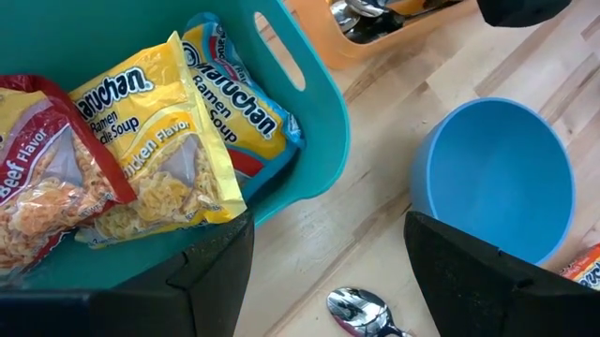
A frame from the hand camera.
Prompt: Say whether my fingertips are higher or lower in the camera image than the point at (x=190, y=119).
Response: Lower.

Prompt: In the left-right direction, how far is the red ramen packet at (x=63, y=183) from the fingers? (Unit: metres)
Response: 0.161 meters to the left.

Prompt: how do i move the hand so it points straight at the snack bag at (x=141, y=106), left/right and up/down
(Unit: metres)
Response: 0.110 meters to the left and 0.030 meters up.

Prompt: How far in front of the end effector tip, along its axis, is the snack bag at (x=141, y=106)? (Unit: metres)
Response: Approx. 0.091 meters.

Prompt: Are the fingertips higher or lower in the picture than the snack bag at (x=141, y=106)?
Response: Lower.

